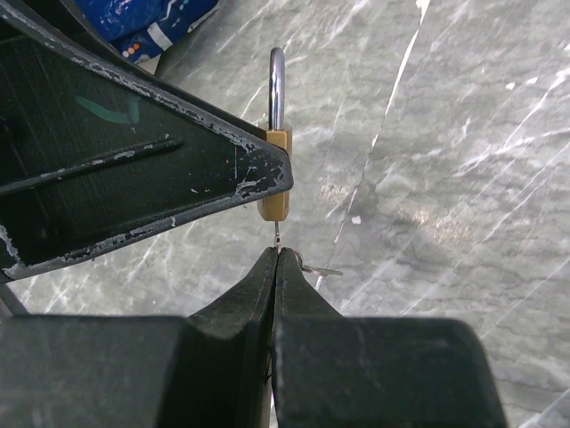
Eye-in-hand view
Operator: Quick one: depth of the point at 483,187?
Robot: It's about 20.2 cm away.
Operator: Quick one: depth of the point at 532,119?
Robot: It's about 19.6 cm away.
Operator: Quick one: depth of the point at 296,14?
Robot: It's about 30.3 cm away.
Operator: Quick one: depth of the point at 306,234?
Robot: It's about 25.6 cm away.
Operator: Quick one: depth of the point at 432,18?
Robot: It's about 23.8 cm away.
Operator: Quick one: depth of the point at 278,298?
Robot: It's about 9.1 cm away.
